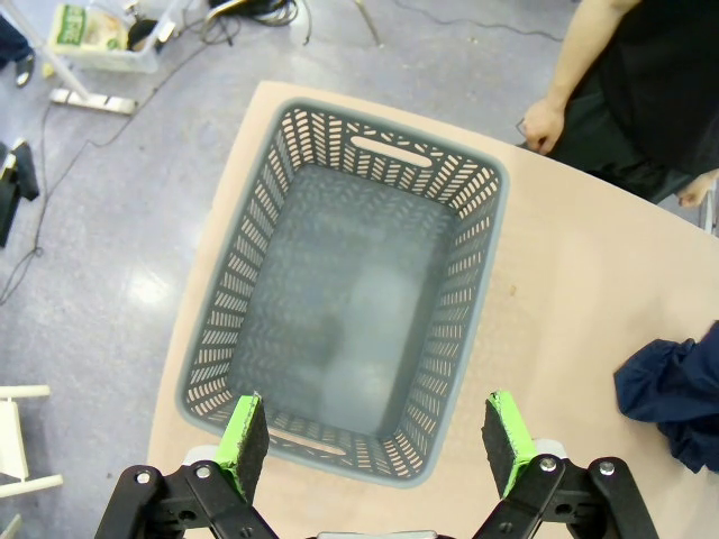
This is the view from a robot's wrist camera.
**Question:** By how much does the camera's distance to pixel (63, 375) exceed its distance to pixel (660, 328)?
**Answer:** 0.75 m

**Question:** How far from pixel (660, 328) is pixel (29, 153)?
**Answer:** 2.17 m

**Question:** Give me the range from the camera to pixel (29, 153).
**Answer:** 1.32 m

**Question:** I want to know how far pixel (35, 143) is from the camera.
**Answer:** 1.34 m

